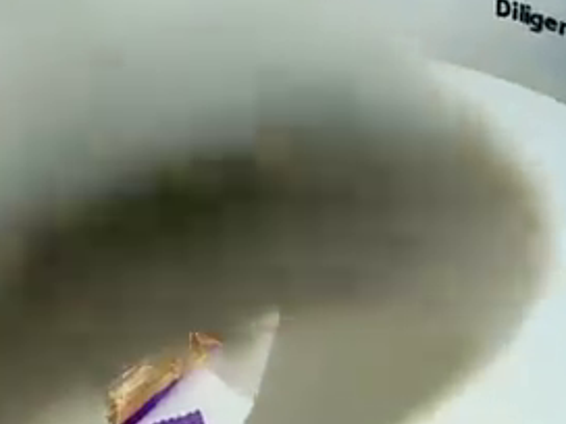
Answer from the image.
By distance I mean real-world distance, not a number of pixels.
Based on this photo, what's the distance between pixel column 515, row 17 and pixel column 448, row 50?

Approximately 0.46m

Which object has the greater depth, pixel column 192, row 364 or pixel column 448, row 50?

Pixel column 448, row 50

At what distance from the camera does pixel column 512, row 3 appear?

Approximately 1.92m

When you look at this photo, can you tell me which of the two, pixel column 504, row 46 or pixel column 481, row 88, is positioned farther away from the camera that took it?

Pixel column 504, row 46

Compute the depth of pixel column 508, row 3 in camera coordinates.

Approximately 1.93m

How far is pixel column 515, row 17 from me, looking through this camera?

Approximately 1.95m

How far is pixel column 508, row 3 to pixel column 504, row 46?

Approximately 0.25m

Next, the distance between pixel column 192, row 364 and pixel column 481, row 88.

Approximately 0.72m

